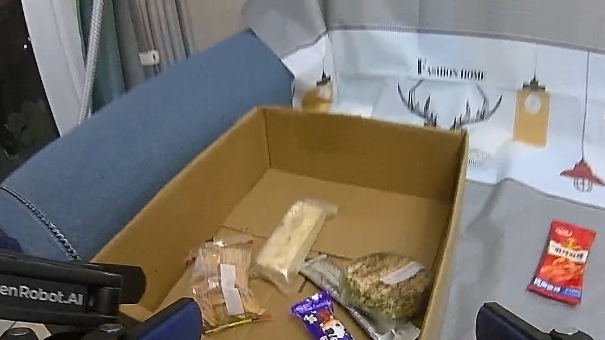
Query: 2.3 cm wide hole, the pale nougat bar located at (296,239) pass or not
(Y/N)
Result: N.
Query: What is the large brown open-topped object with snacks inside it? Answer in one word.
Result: Box
Query: Would you say the red snack packet located at (562,261) or the round green-brown cake located at (389,278) is farther from the camera?
Result: The red snack packet.
Query: Out of the pale nougat bar located at (296,239) and the open cardboard box located at (451,233), which is closer in?
Result: The open cardboard box.
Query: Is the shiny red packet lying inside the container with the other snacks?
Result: No, the red packet is lying outside it, on the grey fabric to the right.
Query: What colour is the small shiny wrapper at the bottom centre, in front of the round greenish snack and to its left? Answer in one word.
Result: Purple
